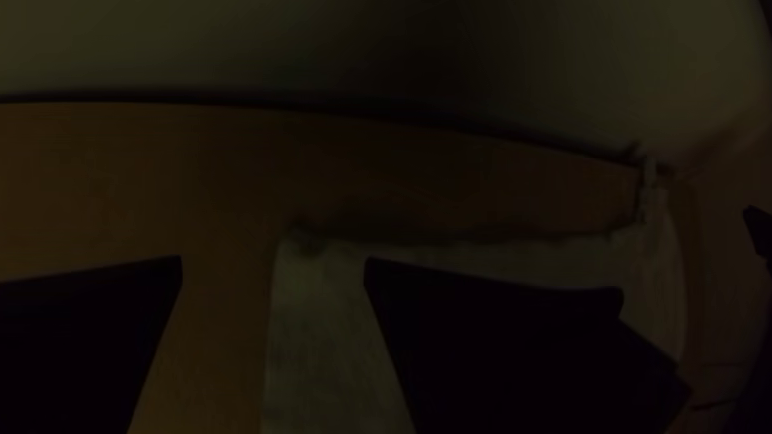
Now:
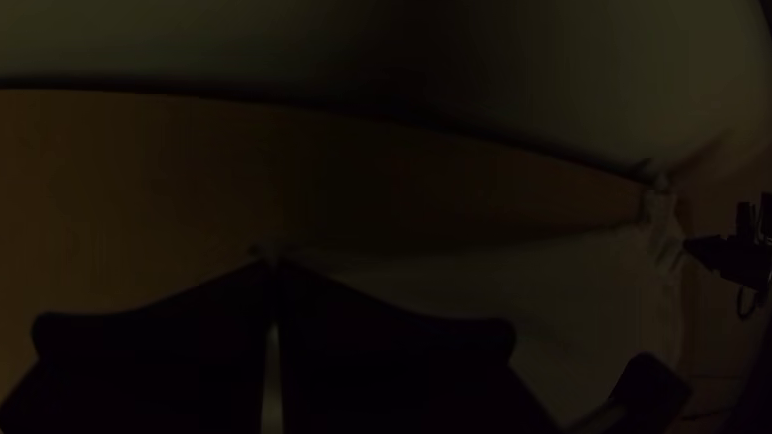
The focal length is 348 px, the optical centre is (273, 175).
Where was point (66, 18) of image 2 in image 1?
[90, 43]
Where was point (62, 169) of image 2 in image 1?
[93, 165]
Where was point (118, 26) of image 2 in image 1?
[134, 48]
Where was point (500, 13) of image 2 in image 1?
[455, 16]
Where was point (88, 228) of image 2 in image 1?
[116, 211]
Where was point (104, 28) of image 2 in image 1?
[122, 50]
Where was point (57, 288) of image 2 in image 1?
[90, 260]
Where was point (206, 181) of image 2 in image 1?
[210, 170]
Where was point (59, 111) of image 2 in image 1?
[88, 119]
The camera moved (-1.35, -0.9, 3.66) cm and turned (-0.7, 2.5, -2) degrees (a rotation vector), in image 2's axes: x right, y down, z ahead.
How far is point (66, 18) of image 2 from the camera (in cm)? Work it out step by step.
Same point in image 1: (90, 43)
Lens distortion: too large to triangulate
Depth by eye ≈ 13.6 cm
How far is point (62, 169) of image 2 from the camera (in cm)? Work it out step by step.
Same point in image 1: (93, 165)
Lens distortion: too large to triangulate
Depth by eye ≈ 14.2 cm
